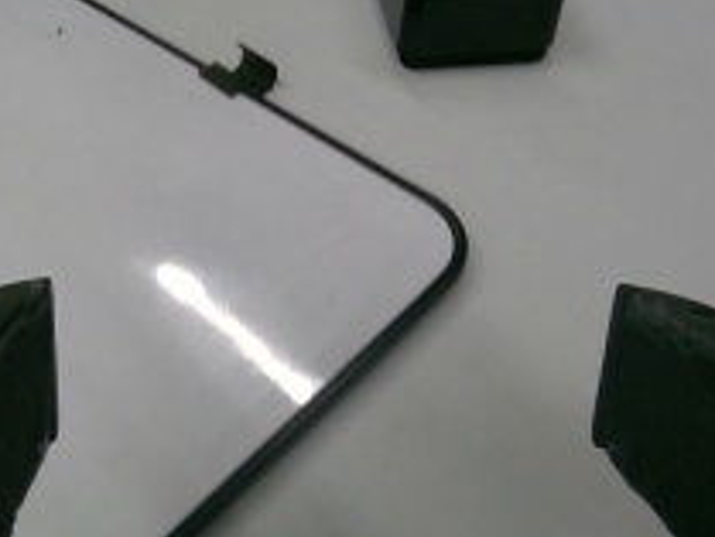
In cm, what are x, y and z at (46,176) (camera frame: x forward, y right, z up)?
(20.0, -8.8, 2.6)

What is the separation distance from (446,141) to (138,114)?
3.60 inches

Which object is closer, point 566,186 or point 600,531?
point 600,531

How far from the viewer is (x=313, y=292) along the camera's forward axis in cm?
17.9

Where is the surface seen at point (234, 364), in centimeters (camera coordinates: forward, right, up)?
(16.6, -2.8, -2.2)

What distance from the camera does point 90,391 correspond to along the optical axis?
159mm

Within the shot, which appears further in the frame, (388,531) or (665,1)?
(665,1)

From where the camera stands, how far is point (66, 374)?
0.162 meters

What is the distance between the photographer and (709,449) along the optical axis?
0.084 metres

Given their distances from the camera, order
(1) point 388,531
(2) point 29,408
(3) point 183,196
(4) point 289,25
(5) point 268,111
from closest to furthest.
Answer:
1. (2) point 29,408
2. (1) point 388,531
3. (3) point 183,196
4. (5) point 268,111
5. (4) point 289,25

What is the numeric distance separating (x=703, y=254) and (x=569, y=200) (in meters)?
0.034

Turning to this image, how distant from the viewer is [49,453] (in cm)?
15.1

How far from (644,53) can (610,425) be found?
0.180 m

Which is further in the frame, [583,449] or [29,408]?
[583,449]

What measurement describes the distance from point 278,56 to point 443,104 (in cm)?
5.6

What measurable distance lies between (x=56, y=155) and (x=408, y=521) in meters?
0.139

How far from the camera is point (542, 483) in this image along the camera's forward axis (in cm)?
15.6

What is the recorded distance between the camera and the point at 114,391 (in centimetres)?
15.9

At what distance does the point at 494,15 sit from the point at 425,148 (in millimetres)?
50

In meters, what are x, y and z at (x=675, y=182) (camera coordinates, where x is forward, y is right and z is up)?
(0.212, 0.083, 0.023)

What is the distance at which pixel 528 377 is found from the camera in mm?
171

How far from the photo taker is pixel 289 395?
6.36 inches

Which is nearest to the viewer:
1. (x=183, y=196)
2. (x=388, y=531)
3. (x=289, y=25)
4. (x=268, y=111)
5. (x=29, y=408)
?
(x=29, y=408)
